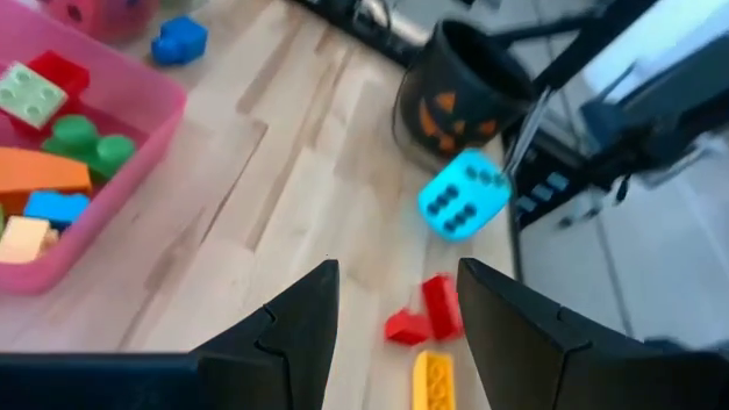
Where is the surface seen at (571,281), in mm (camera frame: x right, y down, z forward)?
(1146, 425, 2057)

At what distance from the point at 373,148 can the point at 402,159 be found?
0.147ft

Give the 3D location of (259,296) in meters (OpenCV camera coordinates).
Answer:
(-0.090, 0.079, 0.322)

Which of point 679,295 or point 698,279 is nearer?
point 679,295

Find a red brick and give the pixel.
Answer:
[426, 311]

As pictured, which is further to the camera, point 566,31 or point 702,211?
point 702,211

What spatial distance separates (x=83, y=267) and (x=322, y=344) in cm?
27.3

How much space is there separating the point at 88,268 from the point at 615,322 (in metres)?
2.447

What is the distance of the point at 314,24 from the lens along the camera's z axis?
0.594 metres

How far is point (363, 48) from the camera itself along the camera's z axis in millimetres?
628

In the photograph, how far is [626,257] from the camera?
249.3 cm

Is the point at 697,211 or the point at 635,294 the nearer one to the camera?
the point at 635,294

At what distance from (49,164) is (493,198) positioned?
403 millimetres

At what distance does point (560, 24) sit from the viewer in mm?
563

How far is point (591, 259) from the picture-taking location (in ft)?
7.463

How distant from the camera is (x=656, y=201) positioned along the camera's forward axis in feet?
10.670

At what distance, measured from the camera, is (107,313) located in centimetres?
26.5

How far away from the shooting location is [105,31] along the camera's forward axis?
37.6cm
